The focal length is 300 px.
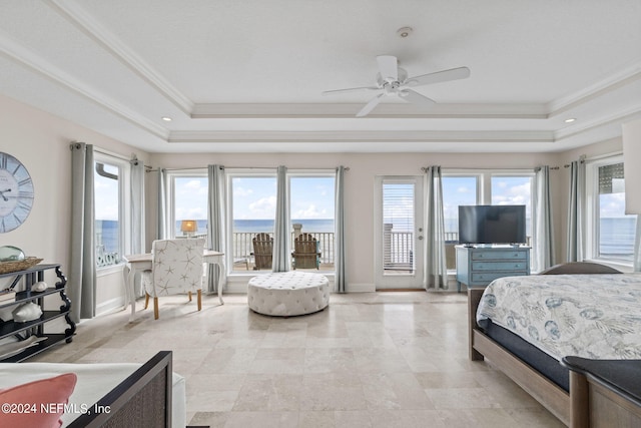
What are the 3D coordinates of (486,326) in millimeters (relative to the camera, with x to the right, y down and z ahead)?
(1416, 958, 2596)

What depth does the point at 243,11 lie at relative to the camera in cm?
208

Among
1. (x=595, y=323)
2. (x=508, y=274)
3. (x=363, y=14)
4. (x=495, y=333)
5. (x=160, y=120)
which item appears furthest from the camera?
(x=508, y=274)

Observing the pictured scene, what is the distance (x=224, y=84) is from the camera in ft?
10.5

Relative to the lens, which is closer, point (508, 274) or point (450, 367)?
point (450, 367)

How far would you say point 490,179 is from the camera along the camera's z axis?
17.7 ft

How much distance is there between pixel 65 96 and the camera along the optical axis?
2.89m

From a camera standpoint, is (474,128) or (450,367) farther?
(474,128)

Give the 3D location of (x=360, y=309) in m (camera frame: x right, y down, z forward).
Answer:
(0.55, 1.33, 4.25)

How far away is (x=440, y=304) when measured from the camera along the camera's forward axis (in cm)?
448

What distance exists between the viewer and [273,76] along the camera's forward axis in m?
3.02

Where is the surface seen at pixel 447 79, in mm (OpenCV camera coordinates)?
(1016, -1076, 2436)

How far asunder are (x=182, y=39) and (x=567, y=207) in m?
6.04

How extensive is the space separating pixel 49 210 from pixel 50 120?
99cm

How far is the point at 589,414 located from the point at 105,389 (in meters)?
1.69

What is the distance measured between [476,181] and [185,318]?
202 inches

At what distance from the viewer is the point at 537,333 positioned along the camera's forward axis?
1.95 meters

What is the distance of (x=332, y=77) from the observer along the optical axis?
9.99ft

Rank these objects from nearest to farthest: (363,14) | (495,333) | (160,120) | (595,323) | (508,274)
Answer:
(595,323) < (363,14) < (495,333) < (160,120) < (508,274)

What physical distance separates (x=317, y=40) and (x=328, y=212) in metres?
3.33

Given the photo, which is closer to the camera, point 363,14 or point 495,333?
point 363,14

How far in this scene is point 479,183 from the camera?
5.41 metres

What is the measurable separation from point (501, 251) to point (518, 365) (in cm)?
308
